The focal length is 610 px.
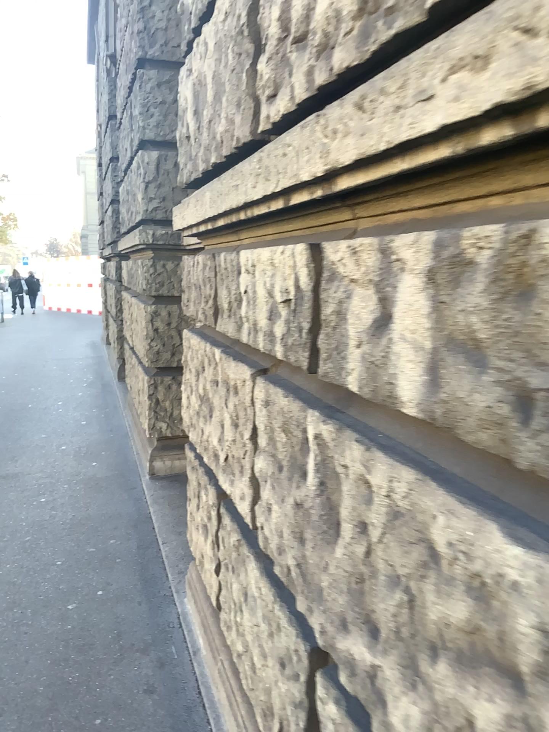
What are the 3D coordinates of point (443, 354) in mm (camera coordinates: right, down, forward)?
(204, -4, 730)

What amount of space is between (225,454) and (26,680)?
127cm

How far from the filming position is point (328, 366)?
3.50 feet

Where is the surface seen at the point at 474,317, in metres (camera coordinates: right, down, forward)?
(0.22, -0.04, 0.67)

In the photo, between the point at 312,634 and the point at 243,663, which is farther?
the point at 243,663

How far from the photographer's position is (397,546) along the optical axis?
84 cm

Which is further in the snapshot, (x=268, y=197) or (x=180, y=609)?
(x=180, y=609)

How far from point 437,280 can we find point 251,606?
1167 millimetres

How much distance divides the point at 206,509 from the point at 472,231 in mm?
1749

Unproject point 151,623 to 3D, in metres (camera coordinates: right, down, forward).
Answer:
(-0.52, 1.14, 2.62)

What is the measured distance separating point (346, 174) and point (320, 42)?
0.27 metres

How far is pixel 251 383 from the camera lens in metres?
1.55

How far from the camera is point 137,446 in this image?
497 centimetres

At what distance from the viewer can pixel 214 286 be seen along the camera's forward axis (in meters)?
1.92

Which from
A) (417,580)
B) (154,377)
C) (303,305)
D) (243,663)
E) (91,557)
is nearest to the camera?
(417,580)

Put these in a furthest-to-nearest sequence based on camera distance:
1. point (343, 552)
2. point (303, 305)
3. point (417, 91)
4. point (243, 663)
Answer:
point (243, 663), point (303, 305), point (343, 552), point (417, 91)

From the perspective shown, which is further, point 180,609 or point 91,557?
point 91,557

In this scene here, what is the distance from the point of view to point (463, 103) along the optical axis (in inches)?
24.7

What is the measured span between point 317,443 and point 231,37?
1.13m

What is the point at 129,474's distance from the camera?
4.45m

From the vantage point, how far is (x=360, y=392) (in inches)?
36.9

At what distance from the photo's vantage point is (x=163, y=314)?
4254 millimetres

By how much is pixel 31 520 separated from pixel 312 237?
3174 millimetres
